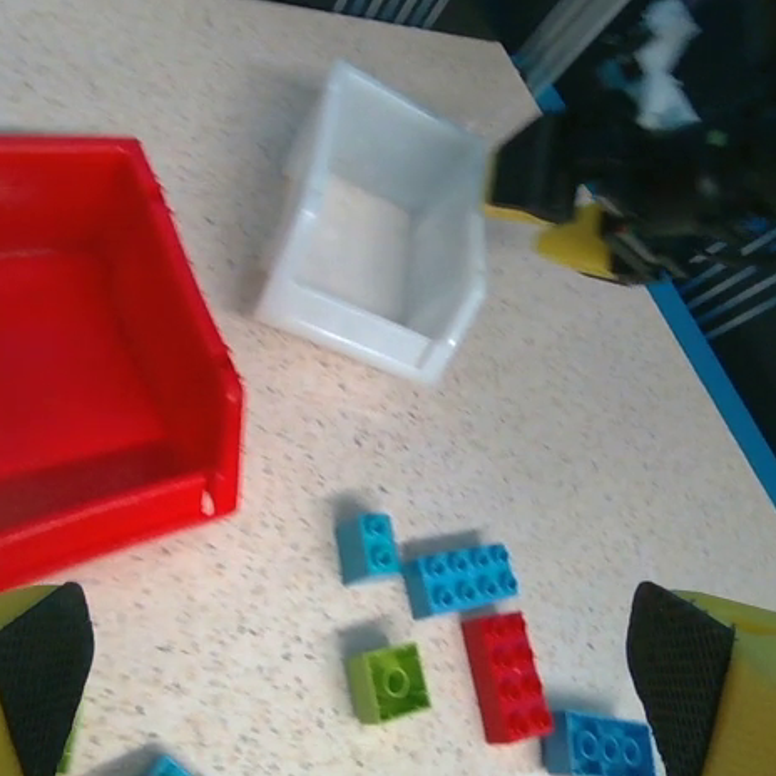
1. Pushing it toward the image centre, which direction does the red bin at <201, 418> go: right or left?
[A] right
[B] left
A
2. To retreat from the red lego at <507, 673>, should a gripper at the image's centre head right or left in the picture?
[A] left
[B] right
A
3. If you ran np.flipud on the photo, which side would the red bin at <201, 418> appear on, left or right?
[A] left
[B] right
A
